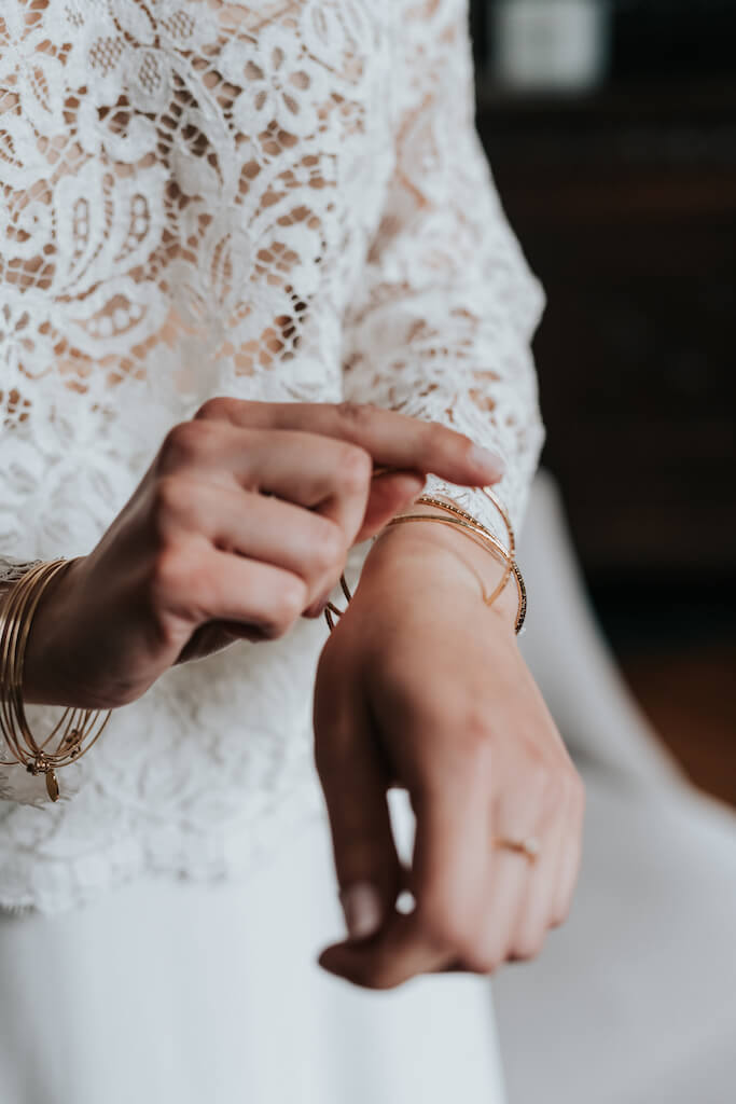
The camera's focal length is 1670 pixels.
What's the camera's distance to the textured gold bangle at 470,532? A rough figure will do.
Answer:
0.55m
What's the z-distance of pixel 426,193 from the camera? A rough figure will do.
Answer:
0.69m
How far are the textured gold bangle at 470,532 and pixel 14,59 from each other? A rough figure will do.
Answer:
0.22m
If you measured straight from pixel 426,193 to pixel 512,771 with a ruler, what would you get? A rough figure will do.
Answer:
0.32m
Pixel 512,771 is less than 0.2m from camera, true?
Answer:
nope
Give me the range from the camera to pixel 14,59. A rough figure will do.
Answer:
0.56m
At what distance from the camera does pixel 125,425 appear? A rough figure will do.
Answer:
0.63m
